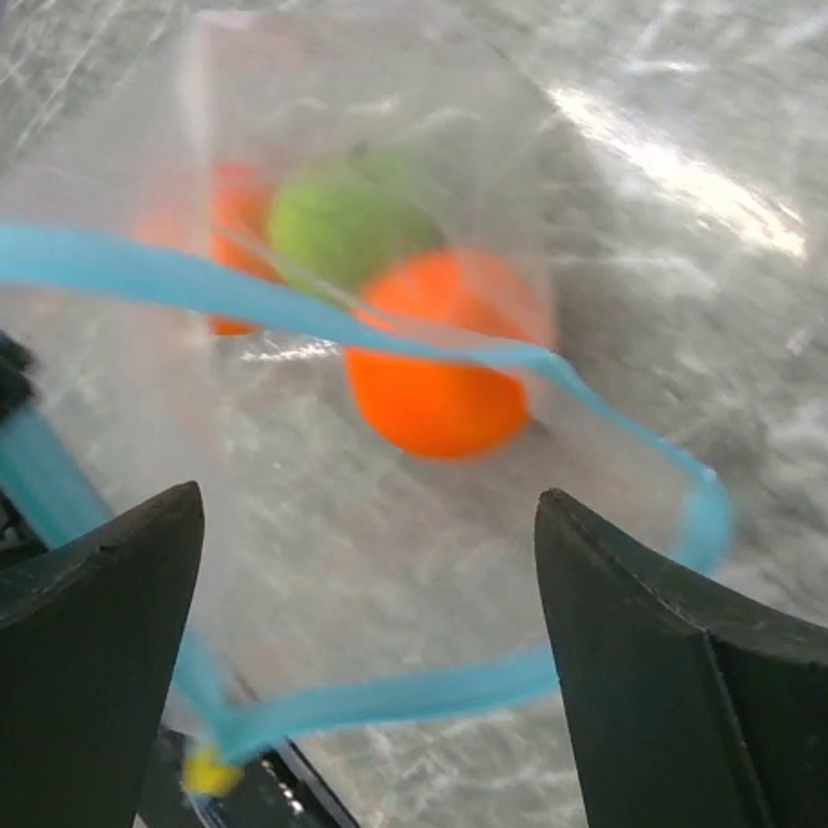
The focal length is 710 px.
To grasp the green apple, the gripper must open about 6.7 cm.
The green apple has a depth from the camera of 31.3 cm.
